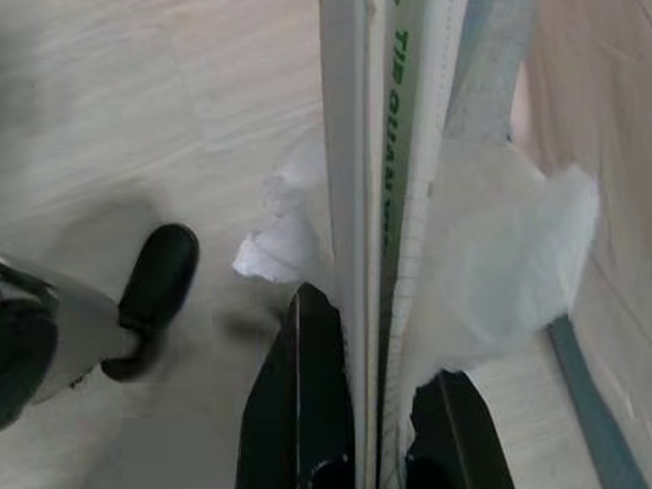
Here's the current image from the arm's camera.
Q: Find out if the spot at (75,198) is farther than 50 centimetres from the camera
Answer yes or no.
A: yes
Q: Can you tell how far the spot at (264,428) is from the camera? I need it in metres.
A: 0.069 metres or so.
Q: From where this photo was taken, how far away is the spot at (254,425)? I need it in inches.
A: It's roughly 2.7 inches from the lens.
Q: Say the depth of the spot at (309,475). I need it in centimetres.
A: 6.2 centimetres, roughly.
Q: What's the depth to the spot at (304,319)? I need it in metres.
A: It's about 0.079 metres away.
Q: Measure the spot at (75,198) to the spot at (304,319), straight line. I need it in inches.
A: Roughly 26.2 inches.
